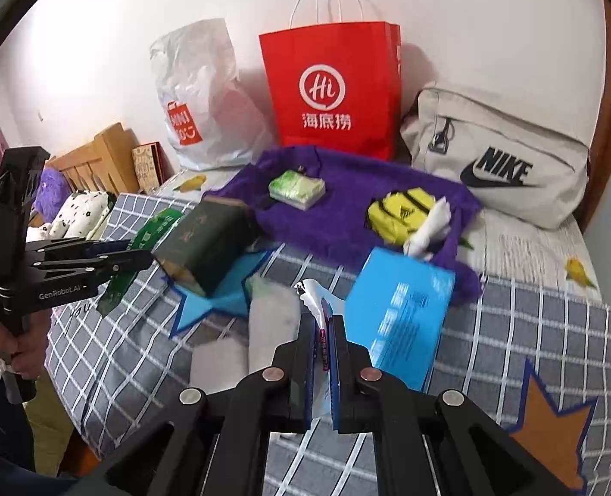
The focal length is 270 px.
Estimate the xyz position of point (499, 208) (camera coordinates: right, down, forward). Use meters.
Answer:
(0.311, -0.067, 0.342)

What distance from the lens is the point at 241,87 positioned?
0.47 m

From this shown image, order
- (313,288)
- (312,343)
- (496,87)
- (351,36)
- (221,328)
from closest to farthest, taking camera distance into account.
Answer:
(312,343), (313,288), (221,328), (351,36), (496,87)

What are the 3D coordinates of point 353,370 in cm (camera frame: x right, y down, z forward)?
(1.5, 3.8, 7.6)

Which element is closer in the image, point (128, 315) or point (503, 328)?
point (503, 328)

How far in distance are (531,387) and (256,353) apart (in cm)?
27.9

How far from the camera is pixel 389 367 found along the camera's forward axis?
0.17 meters

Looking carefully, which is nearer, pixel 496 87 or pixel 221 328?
pixel 221 328

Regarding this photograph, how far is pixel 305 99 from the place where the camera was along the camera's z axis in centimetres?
42.5

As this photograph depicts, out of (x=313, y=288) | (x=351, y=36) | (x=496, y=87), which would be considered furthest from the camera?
(x=496, y=87)

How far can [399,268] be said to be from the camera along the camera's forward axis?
9.08 inches

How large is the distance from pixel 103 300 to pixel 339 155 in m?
0.42

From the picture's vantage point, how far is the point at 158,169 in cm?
83.3

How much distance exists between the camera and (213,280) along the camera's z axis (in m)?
0.31

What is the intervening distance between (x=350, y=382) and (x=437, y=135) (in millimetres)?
414

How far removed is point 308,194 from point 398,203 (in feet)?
0.43

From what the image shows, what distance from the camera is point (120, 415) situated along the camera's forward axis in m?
0.20

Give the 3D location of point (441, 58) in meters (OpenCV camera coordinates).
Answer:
(0.252, -0.368, 0.362)

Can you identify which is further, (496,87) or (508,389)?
(496,87)

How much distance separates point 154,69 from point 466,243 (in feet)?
2.04

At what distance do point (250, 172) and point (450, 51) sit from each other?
44.7 centimetres

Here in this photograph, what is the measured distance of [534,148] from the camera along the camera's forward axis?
0.898 ft

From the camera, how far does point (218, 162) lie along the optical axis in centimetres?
52.1
